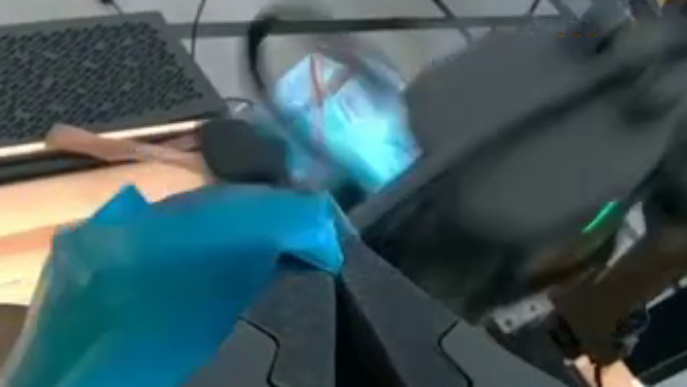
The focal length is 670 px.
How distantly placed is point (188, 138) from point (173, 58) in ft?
1.65

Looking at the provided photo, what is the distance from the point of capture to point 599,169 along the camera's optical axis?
0.19 meters

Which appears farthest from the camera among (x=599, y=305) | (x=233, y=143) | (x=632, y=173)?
(x=599, y=305)

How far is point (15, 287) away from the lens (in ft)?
1.80

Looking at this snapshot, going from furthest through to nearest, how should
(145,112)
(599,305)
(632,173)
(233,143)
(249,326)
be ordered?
1. (145,112)
2. (599,305)
3. (233,143)
4. (632,173)
5. (249,326)

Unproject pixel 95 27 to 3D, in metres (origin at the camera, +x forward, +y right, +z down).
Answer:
(1.068, -0.417, -0.278)

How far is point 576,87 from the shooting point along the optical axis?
0.646ft

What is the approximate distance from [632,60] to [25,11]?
1963 millimetres

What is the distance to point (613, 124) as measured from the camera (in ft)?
0.65

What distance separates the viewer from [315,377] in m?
0.06

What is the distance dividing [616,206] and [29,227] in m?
0.54

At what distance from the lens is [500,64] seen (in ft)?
0.67

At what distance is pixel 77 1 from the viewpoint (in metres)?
1.95

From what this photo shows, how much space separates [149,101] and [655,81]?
3.049 feet

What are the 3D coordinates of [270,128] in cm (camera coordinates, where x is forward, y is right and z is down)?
(29.1, -3.3, -2.9)

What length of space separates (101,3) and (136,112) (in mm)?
1189

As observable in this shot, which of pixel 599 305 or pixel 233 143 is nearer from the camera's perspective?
pixel 233 143

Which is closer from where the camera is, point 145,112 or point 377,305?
point 377,305

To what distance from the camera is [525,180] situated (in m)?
0.19

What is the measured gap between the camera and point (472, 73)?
8.08 inches

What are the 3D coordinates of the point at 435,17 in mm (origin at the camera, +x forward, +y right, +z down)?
(3034, 407, -800)

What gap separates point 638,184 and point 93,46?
1.00 m

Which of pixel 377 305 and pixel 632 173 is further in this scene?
pixel 632 173
